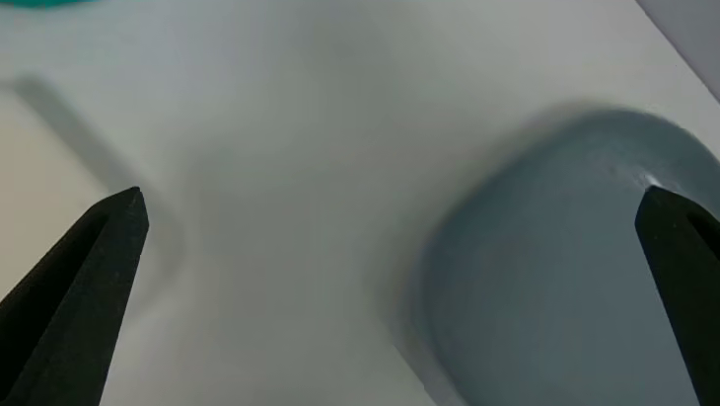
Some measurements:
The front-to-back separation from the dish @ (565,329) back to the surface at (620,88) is 3.8 cm.
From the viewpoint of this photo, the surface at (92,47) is 23.8 cm away.
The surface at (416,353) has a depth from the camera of 23.3 cm.
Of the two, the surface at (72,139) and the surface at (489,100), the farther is the surface at (489,100).
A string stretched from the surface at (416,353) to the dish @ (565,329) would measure 5.8 cm.
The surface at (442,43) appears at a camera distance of 27.0 cm.
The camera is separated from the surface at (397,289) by 23.8 cm.
